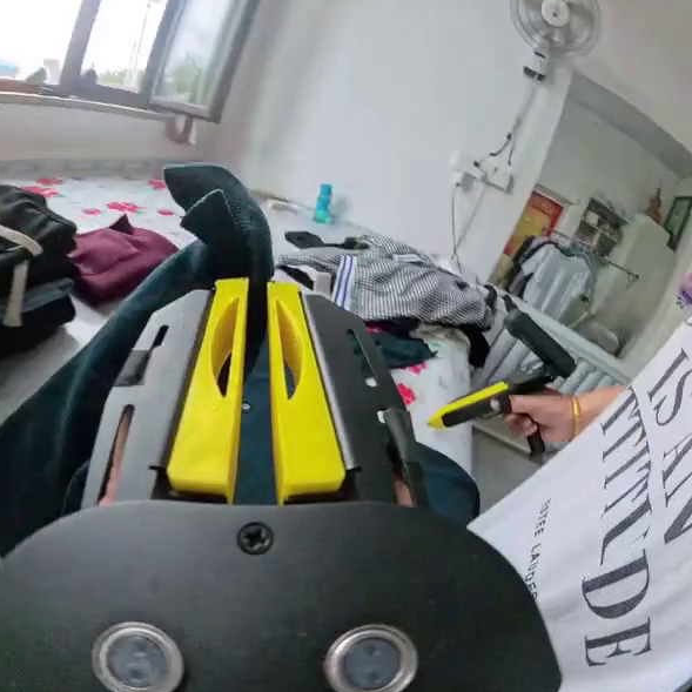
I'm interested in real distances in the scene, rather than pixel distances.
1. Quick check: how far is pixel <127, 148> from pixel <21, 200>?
~144.0 centimeters.
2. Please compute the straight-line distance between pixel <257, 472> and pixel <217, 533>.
~39.8 centimeters.
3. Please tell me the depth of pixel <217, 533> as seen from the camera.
~5.0 centimeters.
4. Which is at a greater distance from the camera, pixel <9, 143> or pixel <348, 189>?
Pixel <348, 189>.
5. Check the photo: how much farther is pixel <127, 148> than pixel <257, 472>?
~90.1 centimeters.
